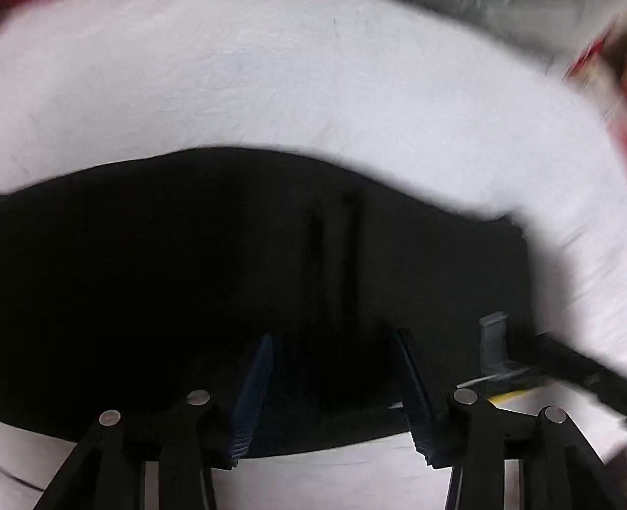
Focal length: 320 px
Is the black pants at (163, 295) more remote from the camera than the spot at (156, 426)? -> Yes.
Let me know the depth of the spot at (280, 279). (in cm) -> 16.6
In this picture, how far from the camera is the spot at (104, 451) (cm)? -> 5.5
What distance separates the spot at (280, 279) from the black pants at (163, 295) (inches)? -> 2.6
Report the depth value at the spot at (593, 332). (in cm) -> 20.4
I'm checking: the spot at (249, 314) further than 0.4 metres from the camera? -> No.
